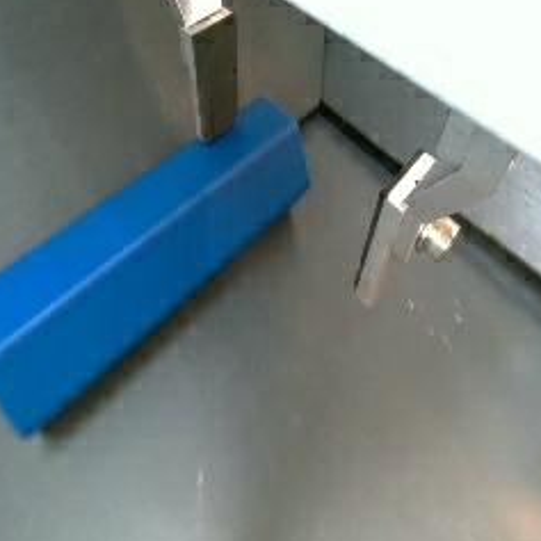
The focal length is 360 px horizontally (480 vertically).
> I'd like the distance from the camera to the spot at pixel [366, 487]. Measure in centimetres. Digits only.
14.6
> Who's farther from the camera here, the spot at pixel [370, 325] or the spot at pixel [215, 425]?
spot at pixel [370, 325]
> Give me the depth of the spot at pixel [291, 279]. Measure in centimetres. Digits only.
18.9
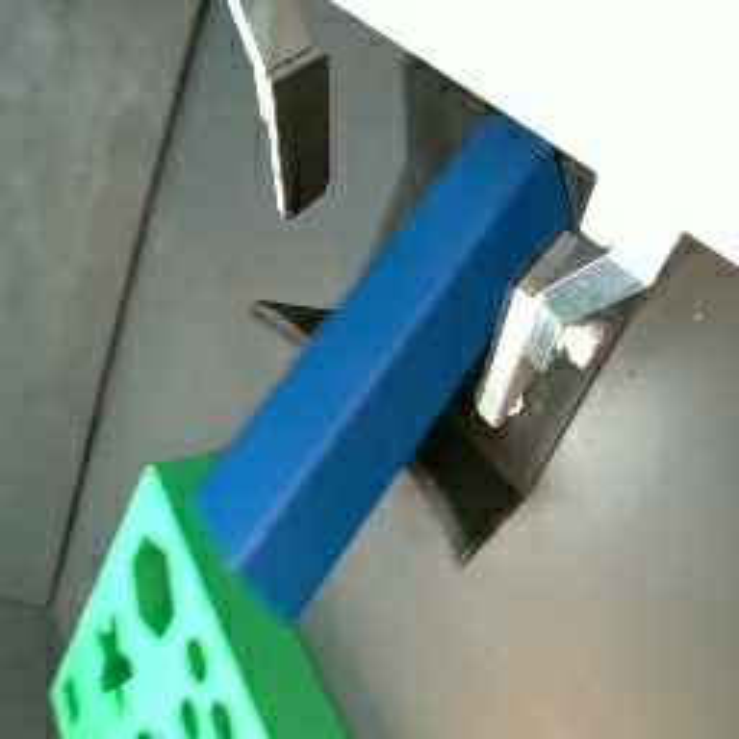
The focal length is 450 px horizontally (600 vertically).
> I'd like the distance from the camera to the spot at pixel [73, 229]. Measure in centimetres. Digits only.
36.6
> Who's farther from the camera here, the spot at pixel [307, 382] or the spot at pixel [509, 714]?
spot at pixel [509, 714]
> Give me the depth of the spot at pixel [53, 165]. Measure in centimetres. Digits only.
34.7
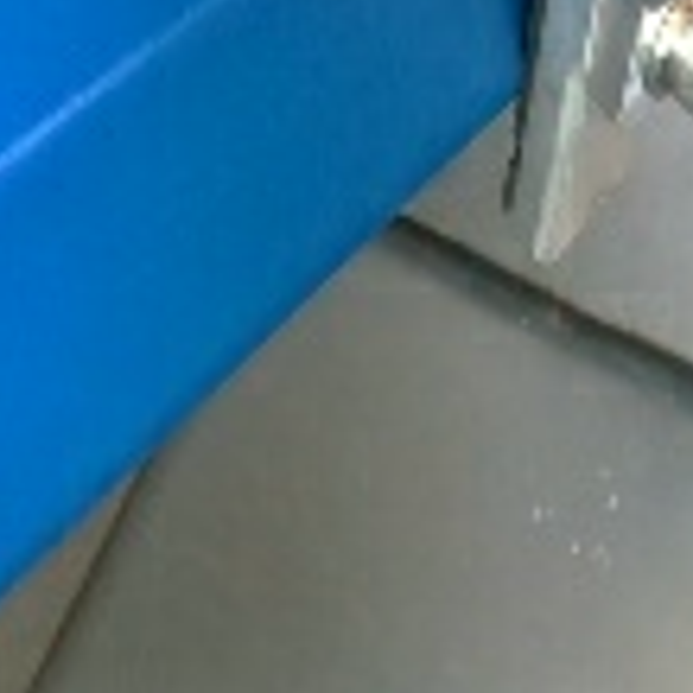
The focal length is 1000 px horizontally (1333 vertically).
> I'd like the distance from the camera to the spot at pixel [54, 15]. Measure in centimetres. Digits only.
10.3
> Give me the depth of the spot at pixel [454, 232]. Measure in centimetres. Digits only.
33.2
